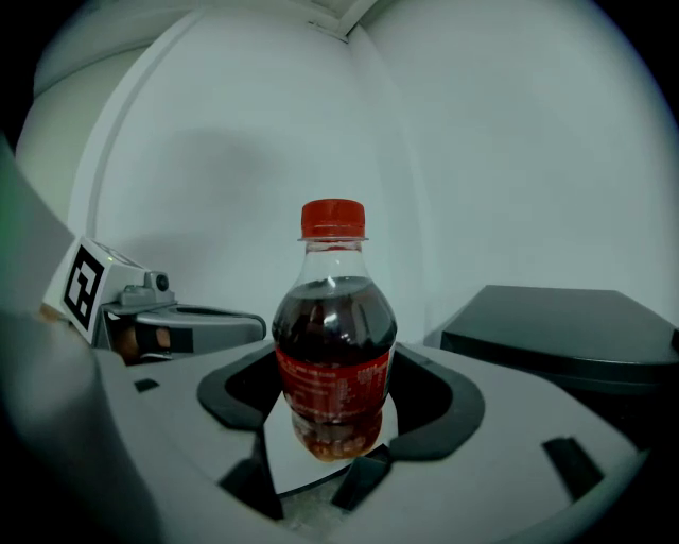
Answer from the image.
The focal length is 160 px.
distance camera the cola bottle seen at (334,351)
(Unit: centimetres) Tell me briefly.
Around 5.2 centimetres.
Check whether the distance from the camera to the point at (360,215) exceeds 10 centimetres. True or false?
false
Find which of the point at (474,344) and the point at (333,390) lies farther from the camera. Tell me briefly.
It would be the point at (474,344).
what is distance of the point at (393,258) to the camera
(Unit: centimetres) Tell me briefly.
56.9 centimetres from the camera.
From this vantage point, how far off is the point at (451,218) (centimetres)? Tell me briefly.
It's about 42.4 centimetres away.
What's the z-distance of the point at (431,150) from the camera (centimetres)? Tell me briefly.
Approximately 42.6 centimetres.
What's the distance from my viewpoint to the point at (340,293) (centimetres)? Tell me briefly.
6.0 centimetres or so.
